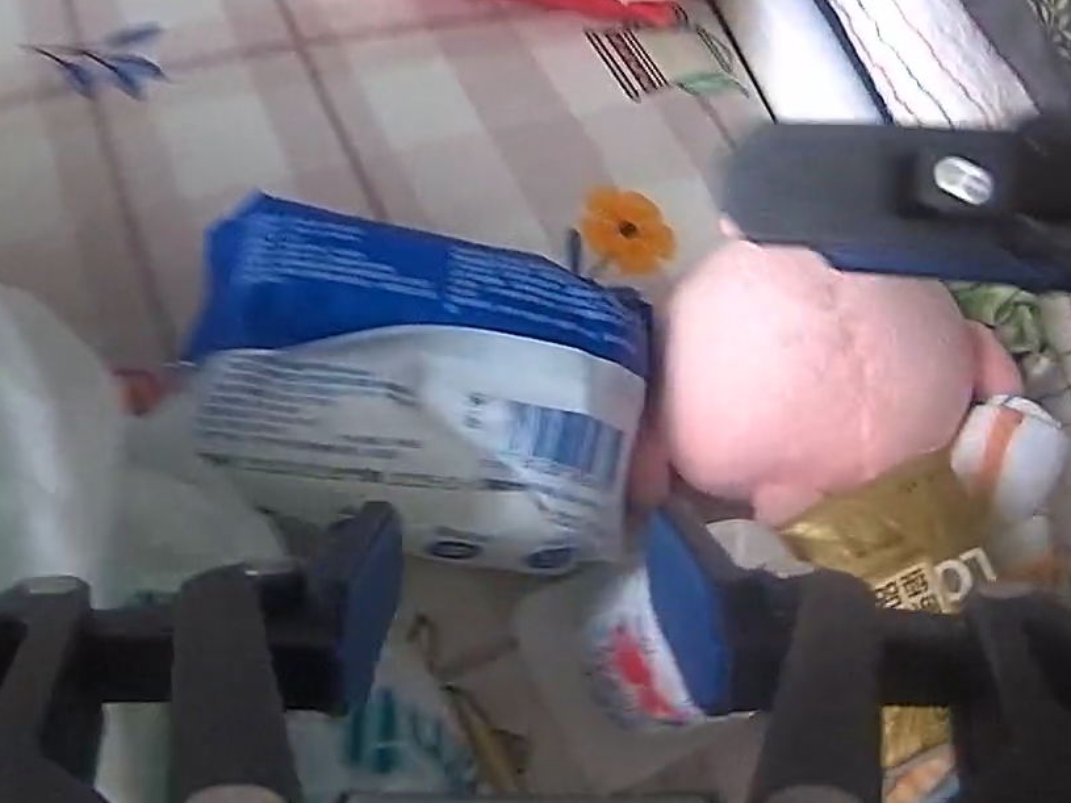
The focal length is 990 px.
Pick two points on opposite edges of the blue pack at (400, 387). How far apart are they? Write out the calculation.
Actual span ≈ 12.0 cm
Edges: (188, 341), (635, 439)
Span in the image = √((635 − 188)² + (439 − 341)²) = 458 px
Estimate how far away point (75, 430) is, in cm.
16.7
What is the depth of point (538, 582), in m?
0.273
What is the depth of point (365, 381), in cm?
23.2
